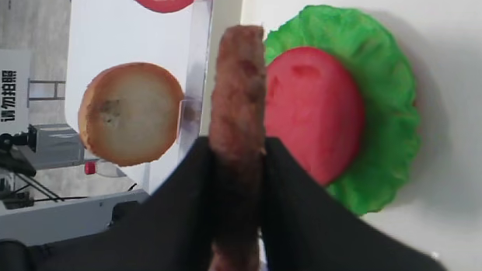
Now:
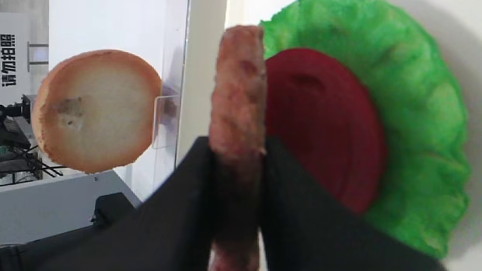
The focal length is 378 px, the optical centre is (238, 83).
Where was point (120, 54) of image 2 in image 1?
[151, 66]
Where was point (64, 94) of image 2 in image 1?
[106, 96]
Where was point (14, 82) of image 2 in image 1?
[13, 118]
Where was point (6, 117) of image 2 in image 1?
[12, 146]
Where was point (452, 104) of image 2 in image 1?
[405, 76]
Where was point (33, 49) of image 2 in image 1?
[33, 85]
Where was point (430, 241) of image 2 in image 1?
[396, 174]
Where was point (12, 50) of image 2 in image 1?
[13, 85]
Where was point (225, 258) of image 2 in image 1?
moved
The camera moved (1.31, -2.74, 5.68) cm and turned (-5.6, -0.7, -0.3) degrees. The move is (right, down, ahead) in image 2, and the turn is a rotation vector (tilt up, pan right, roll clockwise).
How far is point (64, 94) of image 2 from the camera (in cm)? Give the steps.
Match in image 1: (106, 96)
Lens distortion: small
Corrected for the turn = (106, 96) rotated by (5.6, 0.7, 0.3) degrees = (111, 58)
Shift in x = 111 - 64 = 47 px
Pixels from centre = 111 - 238 = -127 px
Depth = (focal length * move right - pixels from centre * move ahead) / shift = (378 * 1.31 - (-127) * 5.68) / 47 = (495.18 - (-721.36)) / 47 = 1216.54 / 47 = 25.9 cm
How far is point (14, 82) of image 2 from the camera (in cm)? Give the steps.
Match in image 1: (13, 118)
Lens distortion: small
Corrected for the turn = (13, 118) rotated by (5.6, 0.7, 0.3) degrees = (20, 80)
Shift in x = 20 - 14 = 6 px, too small to triangulate
Estimated depth ≈ 321.3 cm
